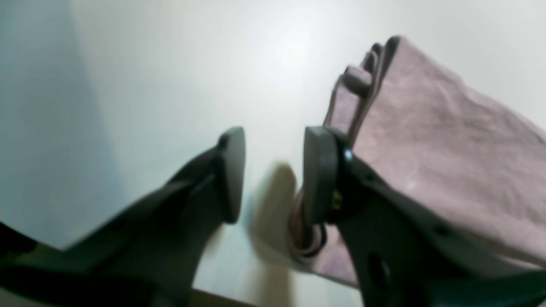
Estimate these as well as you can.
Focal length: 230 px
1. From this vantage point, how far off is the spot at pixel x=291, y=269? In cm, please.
Roughly 13.8 cm.
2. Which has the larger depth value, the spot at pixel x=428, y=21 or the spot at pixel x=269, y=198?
The spot at pixel x=428, y=21.
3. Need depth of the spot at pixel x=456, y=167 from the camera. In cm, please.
Roughly 16.1 cm.
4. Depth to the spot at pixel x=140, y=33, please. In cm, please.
Roughly 12.8 cm.
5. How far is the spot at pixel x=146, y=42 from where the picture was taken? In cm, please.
Roughly 12.9 cm.
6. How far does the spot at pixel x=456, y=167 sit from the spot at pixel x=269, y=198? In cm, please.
Roughly 13.4 cm.
